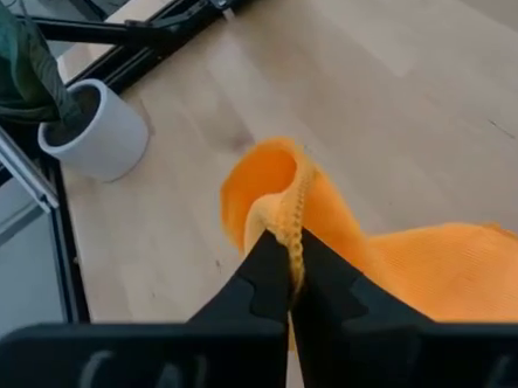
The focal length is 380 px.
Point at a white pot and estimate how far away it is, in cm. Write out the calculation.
Location: (105, 150)
Edge pixels: (71, 167), (122, 100)
Apparent size = sqrt((122 - 71)^2 + (167 - 100)^2) = 84 px
True size ≈ 9.0 cm
Depth = focal length * true size / apparent size = 380 * 9.0 / 84 = 40.7 cm
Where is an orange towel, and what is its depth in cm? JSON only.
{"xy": [474, 275], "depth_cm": 25.1}
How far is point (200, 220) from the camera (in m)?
0.369
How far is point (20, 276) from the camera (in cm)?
159.5
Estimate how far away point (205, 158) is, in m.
0.403
